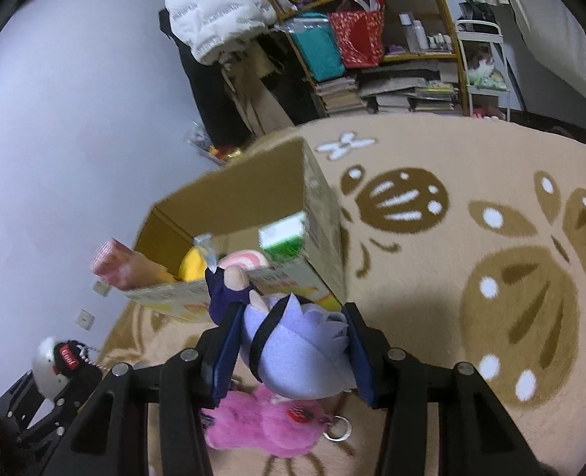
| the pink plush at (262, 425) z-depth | 0.149 meters |
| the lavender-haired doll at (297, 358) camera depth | 0.088 meters |
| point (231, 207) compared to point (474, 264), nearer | Point (474, 264) |
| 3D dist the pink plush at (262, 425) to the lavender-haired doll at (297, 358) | 0.120 meters |
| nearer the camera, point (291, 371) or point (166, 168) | Point (291, 371) |
